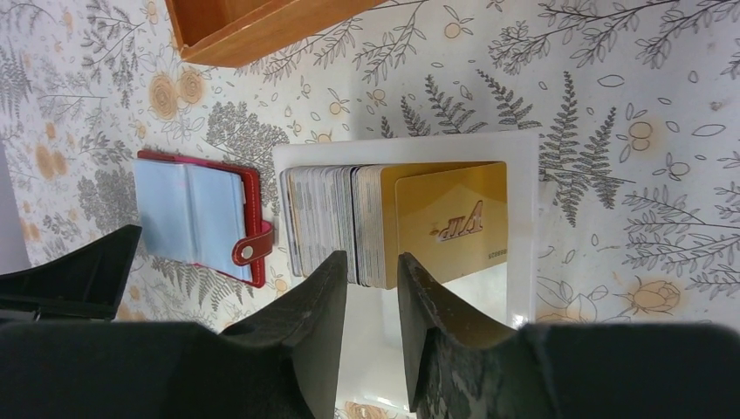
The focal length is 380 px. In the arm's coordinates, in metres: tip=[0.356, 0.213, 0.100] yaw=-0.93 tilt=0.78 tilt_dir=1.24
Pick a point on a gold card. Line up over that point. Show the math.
Gold card: at (450, 202)
Where the gripper would land: (383, 252)
Gap right in the image: about 0.020 m
Gap up in the image: about 0.018 m
Image right, in the arm's axes = (cos(yaw), sin(yaw)) = (cos(-0.93), sin(-0.93)) = (0.598, -0.802)
Image up, in the arm's axes = (-sin(yaw), cos(yaw)) = (0.802, 0.598)
Move = gap right * image right + gap up * image up = 0.020 * (0.598, -0.802) + 0.018 * (0.802, 0.598) = (0.026, -0.005) m
New position = tip + move = (0.356, 0.213) + (0.026, -0.005) = (0.382, 0.208) m
Length of the move = sqrt(0.026^2 + (-0.005)^2) = 0.026 m
Lined up to begin with (within 0.02 m)? 0.026 >= 0.02, so no
